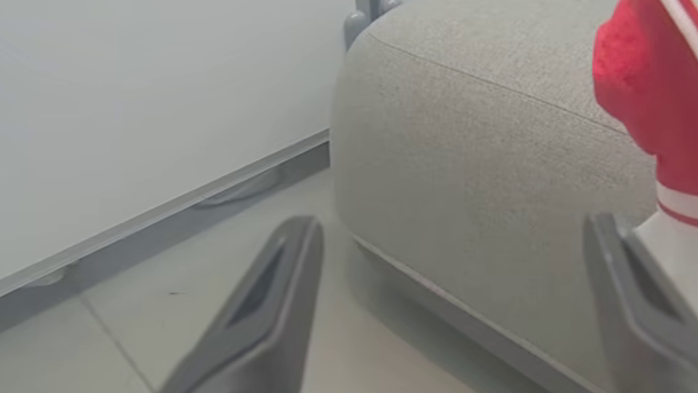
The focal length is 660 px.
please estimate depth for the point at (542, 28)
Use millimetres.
503 millimetres.

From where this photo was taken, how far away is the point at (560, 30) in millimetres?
496 millimetres.

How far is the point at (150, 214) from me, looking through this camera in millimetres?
840 millimetres.

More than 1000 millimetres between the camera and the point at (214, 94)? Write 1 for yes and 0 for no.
0

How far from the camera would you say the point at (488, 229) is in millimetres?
515 millimetres.

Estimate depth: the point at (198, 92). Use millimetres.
810 millimetres.

